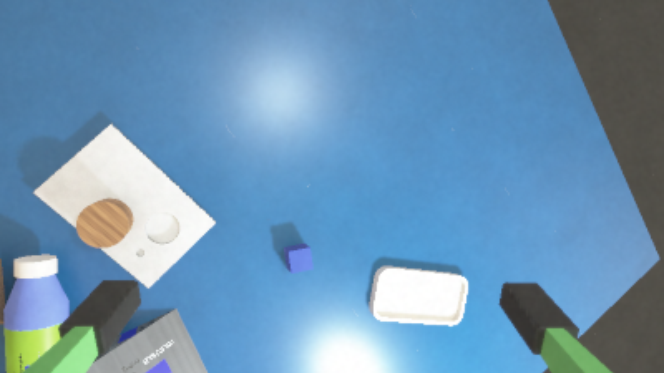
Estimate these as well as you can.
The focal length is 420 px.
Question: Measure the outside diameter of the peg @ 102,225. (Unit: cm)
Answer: 3.9 cm

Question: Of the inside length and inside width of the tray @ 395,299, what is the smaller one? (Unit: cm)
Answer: 5.3 cm

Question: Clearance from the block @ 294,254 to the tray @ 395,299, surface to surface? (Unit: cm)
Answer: 8.2 cm

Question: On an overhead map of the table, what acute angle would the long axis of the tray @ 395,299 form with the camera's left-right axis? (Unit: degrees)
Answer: 10 degrees

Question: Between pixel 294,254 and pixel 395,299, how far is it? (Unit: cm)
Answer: 14.3 cm

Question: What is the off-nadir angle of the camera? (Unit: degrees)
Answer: 19 degrees

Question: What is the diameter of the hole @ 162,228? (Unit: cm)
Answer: 3.1 cm

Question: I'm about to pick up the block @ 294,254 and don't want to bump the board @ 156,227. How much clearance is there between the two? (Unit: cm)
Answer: 7.6 cm

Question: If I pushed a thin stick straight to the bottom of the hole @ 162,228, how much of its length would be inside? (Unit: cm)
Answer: 0.8 cm

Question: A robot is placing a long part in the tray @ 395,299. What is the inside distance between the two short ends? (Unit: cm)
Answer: 11.3 cm

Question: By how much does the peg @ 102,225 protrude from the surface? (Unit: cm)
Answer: 3.5 cm

